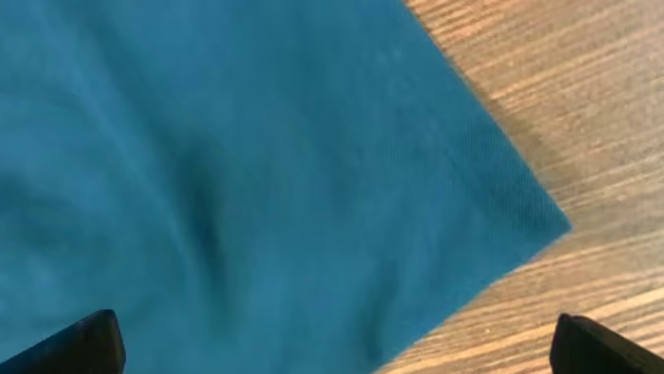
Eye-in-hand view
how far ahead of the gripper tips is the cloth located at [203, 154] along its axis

Approx. 12.9 centimeters.

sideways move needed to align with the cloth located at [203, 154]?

Close to 6.8 centimeters left.

